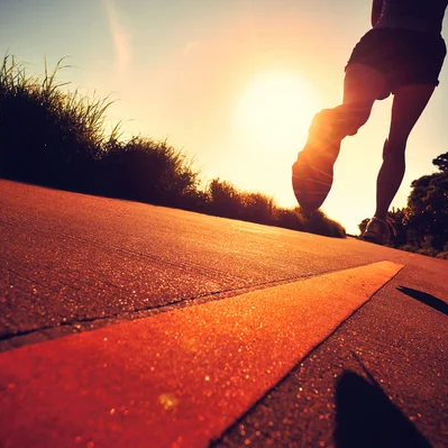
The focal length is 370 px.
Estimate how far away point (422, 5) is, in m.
1.496
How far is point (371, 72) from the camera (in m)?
1.521
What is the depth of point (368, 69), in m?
1.522
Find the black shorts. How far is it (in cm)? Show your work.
Position in the image: (401, 56)
Edge pixels: (353, 49), (442, 62)
Apparent span = sqrt((442 - 353)^2 + (62 - 49)^2) = 90 px
True span: about 37.0 cm
Distance from the camera = focal length * true span / apparent span = 370 * 37.0 / 90 = 152.1 cm
